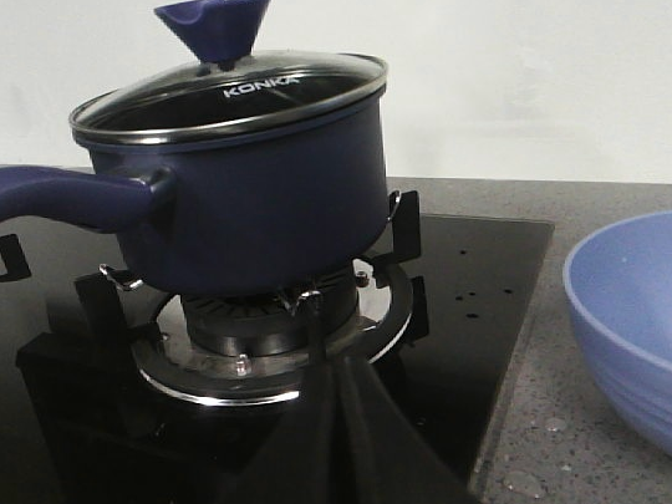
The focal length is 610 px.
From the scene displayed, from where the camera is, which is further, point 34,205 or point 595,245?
point 595,245

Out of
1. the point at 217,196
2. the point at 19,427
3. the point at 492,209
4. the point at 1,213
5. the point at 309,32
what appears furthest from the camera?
the point at 309,32

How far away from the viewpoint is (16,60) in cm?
74.8

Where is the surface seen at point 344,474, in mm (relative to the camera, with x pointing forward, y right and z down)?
(97, 1, 35)

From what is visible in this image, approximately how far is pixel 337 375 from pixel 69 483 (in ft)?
0.794

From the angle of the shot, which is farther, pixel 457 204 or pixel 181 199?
pixel 457 204

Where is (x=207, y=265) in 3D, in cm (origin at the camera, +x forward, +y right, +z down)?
(29.3, -6.2, 0.7)

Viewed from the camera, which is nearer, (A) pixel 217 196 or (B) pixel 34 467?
(A) pixel 217 196

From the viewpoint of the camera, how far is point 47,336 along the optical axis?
420 millimetres

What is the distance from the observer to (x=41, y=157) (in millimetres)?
808

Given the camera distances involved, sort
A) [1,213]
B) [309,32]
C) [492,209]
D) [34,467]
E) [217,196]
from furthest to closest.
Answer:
[309,32] > [492,209] > [34,467] > [217,196] > [1,213]

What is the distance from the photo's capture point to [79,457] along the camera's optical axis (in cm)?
30.7

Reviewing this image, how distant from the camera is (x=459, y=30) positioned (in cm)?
53.0

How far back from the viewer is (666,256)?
0.311m

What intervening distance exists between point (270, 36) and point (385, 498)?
587 millimetres

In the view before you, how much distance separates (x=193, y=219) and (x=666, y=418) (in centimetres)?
21.0

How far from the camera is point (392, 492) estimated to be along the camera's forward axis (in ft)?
0.236

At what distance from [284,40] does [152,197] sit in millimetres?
380

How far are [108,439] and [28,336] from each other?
0.150 metres

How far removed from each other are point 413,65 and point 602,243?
31.7 centimetres

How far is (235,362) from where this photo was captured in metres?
0.341

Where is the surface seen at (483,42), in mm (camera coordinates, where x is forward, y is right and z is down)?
(527, 128, -181)

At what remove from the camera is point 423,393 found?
311mm
